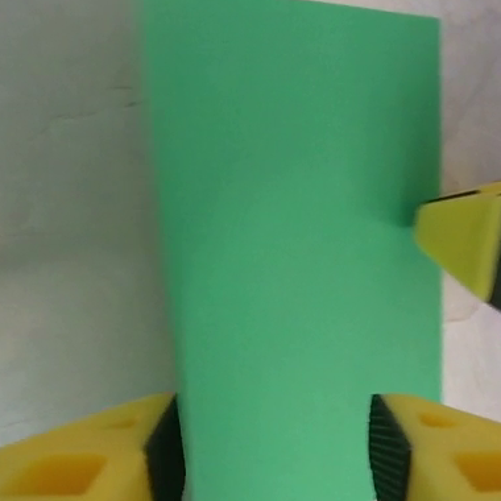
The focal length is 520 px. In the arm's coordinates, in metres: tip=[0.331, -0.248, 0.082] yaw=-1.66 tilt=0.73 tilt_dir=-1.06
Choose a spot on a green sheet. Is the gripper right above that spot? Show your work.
Green sheet: pixel (290, 111)
Where the gripper would land: (139, 339)
Gap right in the image ≈ 0.050 m
Gap up in the image ≈ 0.066 m
Image right, in the arm's axes = (cos(yaw), sin(yaw)) = (cos(-1.66), sin(-1.66)) = (-0.089, -0.996)
Image up, in the arm's axes = (-sin(yaw), cos(yaw)) = (0.996, -0.089)
Move = gap right × image right + gap up × image up = 0.050 × (-0.089, -0.996) + 0.066 × (0.996, -0.089) = (0.061, -0.056) m
Target = tip + move = (0.331, -0.248) + (0.061, -0.056) = (0.392, -0.304) m
Distance to move = √(0.061² + (-0.056)²) = 0.083 m
Lined up (within 0.02 m)? 0.083 ≥ 0.02, so no
